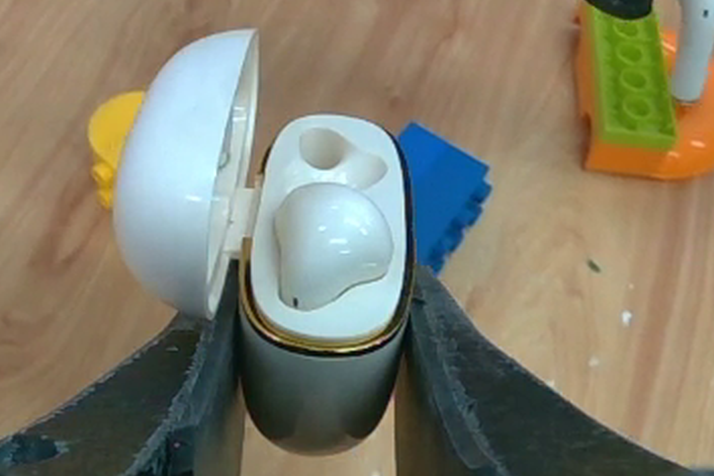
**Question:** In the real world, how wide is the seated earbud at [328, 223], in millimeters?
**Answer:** 14

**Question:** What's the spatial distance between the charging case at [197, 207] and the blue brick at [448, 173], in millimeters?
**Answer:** 256

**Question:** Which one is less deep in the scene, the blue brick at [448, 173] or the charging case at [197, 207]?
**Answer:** charging case

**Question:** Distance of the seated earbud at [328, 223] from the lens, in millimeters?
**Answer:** 108

